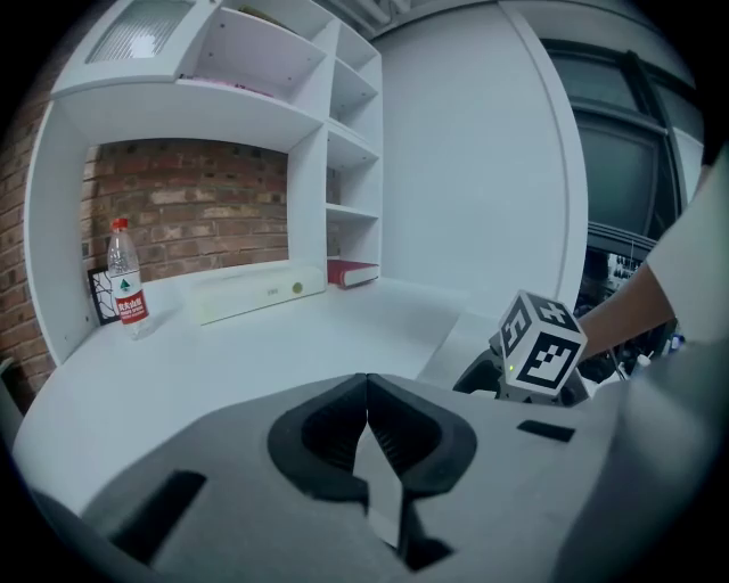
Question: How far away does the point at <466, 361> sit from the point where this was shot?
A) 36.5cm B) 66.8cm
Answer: A

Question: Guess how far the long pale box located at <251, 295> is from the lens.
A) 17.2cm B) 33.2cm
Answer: B

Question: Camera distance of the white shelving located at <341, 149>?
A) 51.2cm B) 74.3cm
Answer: A

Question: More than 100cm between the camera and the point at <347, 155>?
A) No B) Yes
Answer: A

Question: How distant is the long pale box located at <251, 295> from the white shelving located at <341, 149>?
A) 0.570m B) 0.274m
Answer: A

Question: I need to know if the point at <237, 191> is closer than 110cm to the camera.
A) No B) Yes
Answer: B

